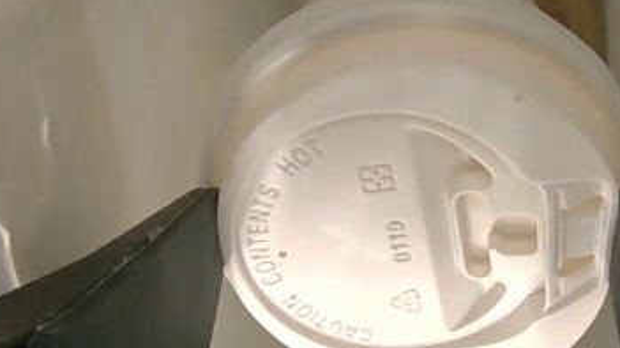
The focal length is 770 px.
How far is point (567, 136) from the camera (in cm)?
12.5
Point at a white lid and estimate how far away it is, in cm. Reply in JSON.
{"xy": [424, 163], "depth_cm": 12.5}
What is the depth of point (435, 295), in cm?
13.5
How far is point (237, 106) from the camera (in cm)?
12.7
